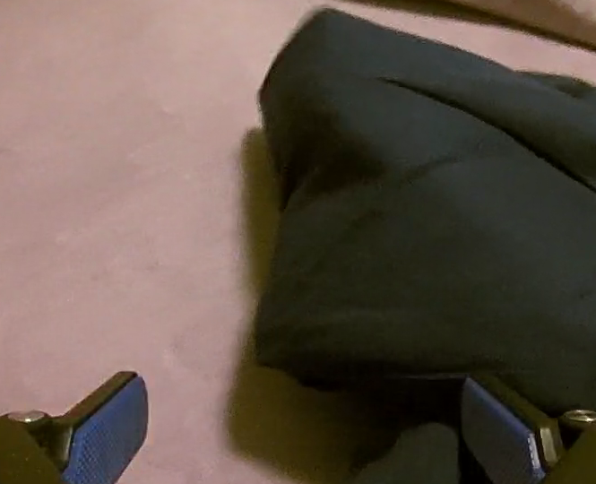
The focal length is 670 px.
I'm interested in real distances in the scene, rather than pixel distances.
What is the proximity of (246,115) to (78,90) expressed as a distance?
0.358 ft

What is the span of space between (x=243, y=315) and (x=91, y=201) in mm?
103

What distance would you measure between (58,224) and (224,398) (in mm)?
125

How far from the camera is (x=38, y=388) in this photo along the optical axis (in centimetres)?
24.1

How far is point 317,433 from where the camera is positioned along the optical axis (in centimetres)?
24.6

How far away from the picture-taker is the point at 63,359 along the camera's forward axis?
253 millimetres

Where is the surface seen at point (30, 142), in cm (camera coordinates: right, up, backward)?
(-15.0, 5.5, -35.3)

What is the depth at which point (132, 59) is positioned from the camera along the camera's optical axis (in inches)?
17.22

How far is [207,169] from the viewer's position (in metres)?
0.356

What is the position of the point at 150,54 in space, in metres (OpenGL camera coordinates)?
(-0.103, 0.130, -0.446)

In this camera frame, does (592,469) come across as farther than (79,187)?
No

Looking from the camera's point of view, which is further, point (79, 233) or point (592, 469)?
point (79, 233)

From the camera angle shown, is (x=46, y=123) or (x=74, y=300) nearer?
(x=74, y=300)

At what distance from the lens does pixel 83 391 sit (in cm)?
24.4

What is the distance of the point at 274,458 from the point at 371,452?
1.44 inches

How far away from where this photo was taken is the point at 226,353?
268mm

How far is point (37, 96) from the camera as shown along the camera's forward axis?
39.1 centimetres

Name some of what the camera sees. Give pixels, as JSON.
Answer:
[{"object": "jacket", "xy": [568, 238]}]
